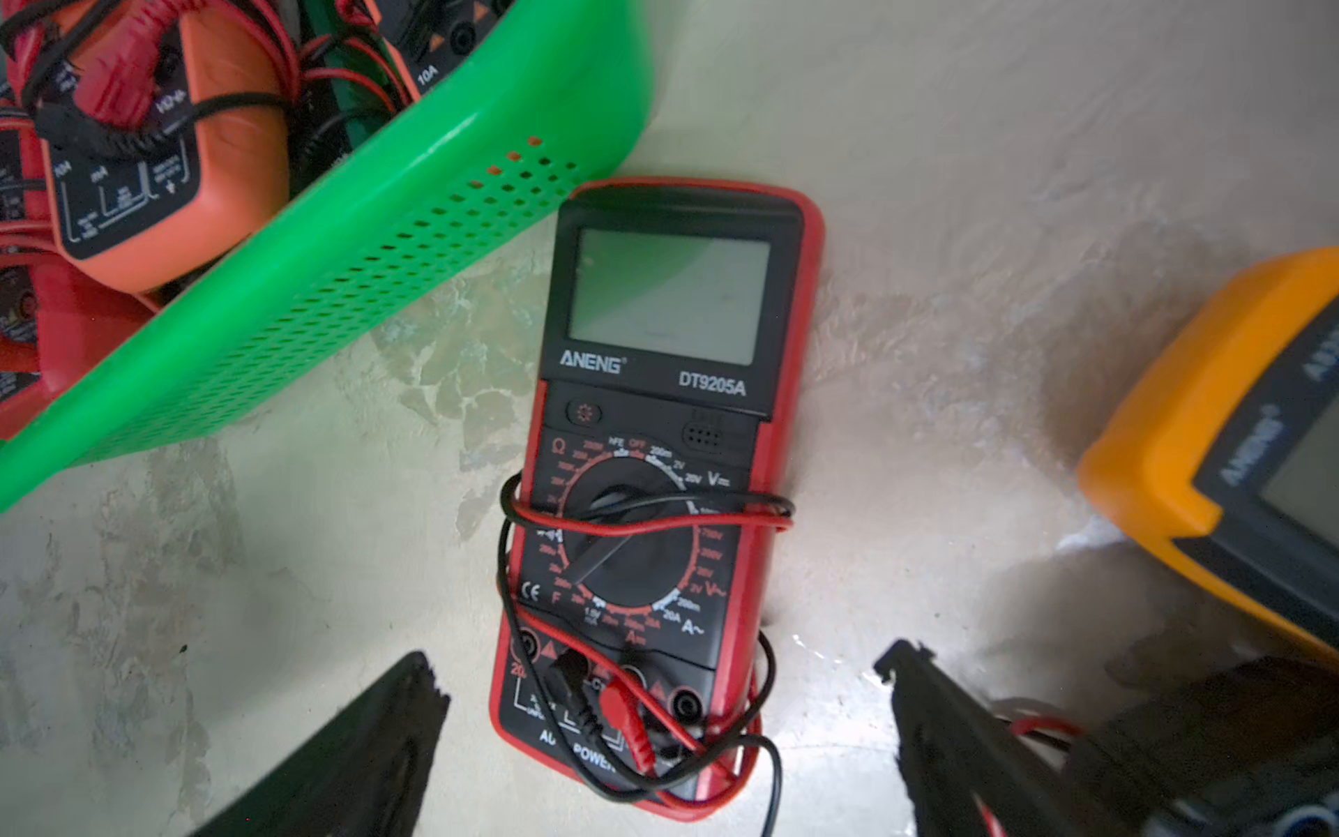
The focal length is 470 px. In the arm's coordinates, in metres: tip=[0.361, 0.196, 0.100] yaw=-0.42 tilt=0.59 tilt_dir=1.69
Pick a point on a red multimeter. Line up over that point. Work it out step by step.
Red multimeter: pixel (653, 485)
Where the gripper would land: (715, 604)
Gap right in the picture: about -0.020 m
Gap up in the picture: about 0.033 m
Picture right, in the arm's axes = (cos(yaw), sin(yaw)) = (cos(-0.42), sin(-0.42)) = (0.913, -0.408)
Picture up, in the arm's axes = (-sin(yaw), cos(yaw)) = (0.408, 0.913)
Move = gap right * picture right + gap up * picture up = -0.020 * (0.913, -0.408) + 0.033 * (0.408, 0.913) = (-0.005, 0.038) m
Target = tip + move = (0.361, 0.196) + (-0.005, 0.038) = (0.356, 0.234) m
Distance to move = sqrt((-0.005)^2 + 0.038^2) = 0.038 m
Already lined up (within 0.02 m)? 0.038 >= 0.02, so no
